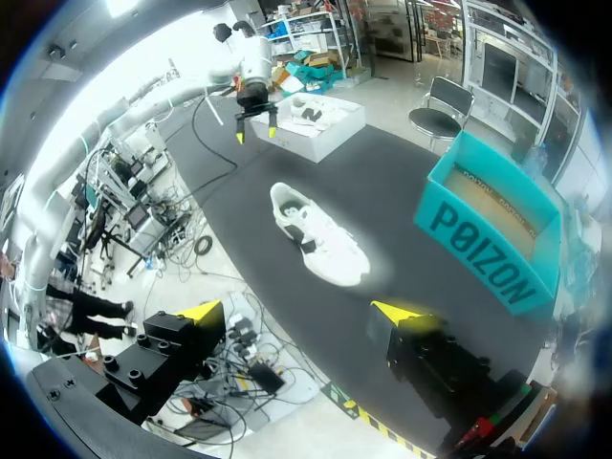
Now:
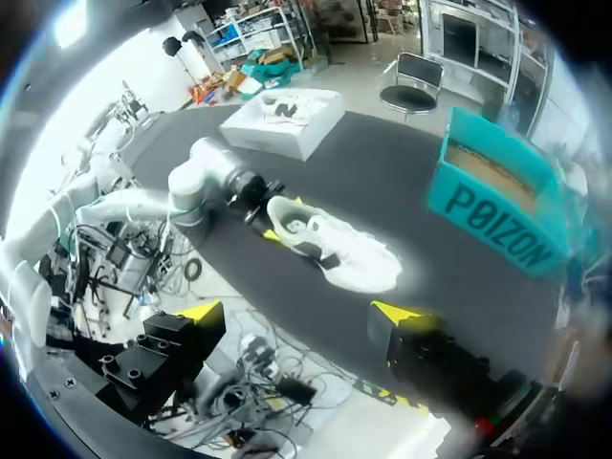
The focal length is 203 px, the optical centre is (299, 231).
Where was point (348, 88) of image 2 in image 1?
[384, 103]
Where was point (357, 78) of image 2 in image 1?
[396, 96]
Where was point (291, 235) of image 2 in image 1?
[284, 218]
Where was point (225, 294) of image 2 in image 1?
[227, 273]
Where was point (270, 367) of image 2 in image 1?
[248, 349]
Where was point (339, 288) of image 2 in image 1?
[313, 274]
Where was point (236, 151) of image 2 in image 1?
[261, 144]
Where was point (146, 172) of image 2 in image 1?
[178, 147]
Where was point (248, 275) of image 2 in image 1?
[243, 249]
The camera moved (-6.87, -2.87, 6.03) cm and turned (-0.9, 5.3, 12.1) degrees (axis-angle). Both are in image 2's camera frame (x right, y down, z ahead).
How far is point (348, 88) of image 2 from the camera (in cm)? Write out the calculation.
In image 1: (384, 103)
Lens distortion: too large to triangulate
Depth ≈ 209.1 cm
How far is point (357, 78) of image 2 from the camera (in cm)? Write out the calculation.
In image 1: (396, 96)
Lens distortion: too large to triangulate
Depth ≈ 219.2 cm
